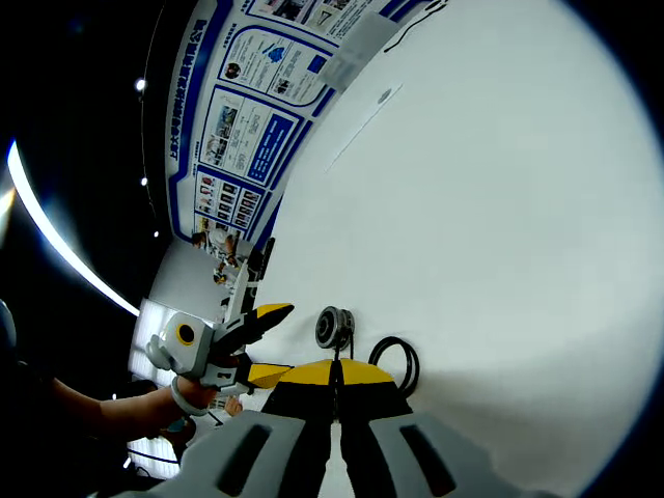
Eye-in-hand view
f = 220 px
is the surface at [264, 273] closer than 300 mm to the camera
Answer yes or no. Answer: no
From the camera, how far is the surface at [383, 108]? Use mm. Just the number. Answer: 318
What's the distance from my viewpoint to the surface at [219, 306]? Use mm. Just the number. Answer: 3917
Not the pixel distance, the real one: how far is the surface at [383, 108] from the surface at [219, 306]? Use mm. Just the number. Answer: 4533
Which of the surface at [284, 203] and the surface at [364, 372] is at the front, depth-wise? Answer: surface at [364, 372]
The surface at [295, 230] is how far from the camera? Use mm. Just the number. Answer: 525
